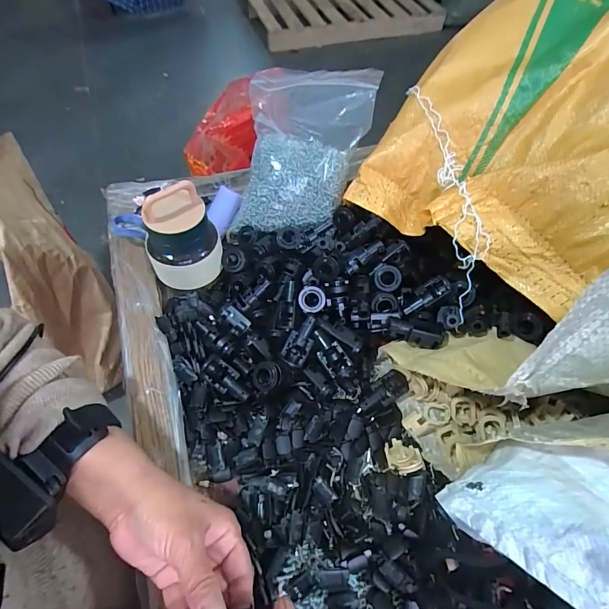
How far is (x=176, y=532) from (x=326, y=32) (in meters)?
2.833

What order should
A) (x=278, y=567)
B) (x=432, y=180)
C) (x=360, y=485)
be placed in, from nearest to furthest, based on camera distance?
(x=278, y=567) < (x=360, y=485) < (x=432, y=180)

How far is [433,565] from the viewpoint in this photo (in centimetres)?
27.8

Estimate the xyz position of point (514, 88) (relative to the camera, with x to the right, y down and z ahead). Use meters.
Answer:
(0.215, -0.221, 0.373)

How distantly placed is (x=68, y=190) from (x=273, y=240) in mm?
1571

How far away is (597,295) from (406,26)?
2.600m

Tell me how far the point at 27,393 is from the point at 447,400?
35.0 cm

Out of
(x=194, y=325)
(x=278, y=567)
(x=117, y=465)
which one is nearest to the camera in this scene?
(x=117, y=465)

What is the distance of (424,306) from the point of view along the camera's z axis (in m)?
0.375

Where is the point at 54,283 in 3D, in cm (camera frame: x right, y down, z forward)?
(-52.8, -4.3, 77.0)

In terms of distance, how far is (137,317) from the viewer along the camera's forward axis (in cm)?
40.0

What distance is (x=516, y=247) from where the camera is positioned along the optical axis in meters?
0.359

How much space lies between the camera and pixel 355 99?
0.442 metres

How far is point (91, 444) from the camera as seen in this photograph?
0.882 ft

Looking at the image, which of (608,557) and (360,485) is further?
(360,485)

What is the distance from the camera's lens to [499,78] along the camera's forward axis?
1.235 ft

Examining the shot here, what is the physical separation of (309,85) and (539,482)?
1.411 ft

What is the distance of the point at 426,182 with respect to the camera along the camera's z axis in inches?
16.88

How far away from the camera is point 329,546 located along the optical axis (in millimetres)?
296

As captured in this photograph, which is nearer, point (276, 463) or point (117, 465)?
point (117, 465)

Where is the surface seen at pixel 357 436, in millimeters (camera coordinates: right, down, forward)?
(50, 124, 343)

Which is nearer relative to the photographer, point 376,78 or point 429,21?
point 376,78

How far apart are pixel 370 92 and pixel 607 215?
287mm
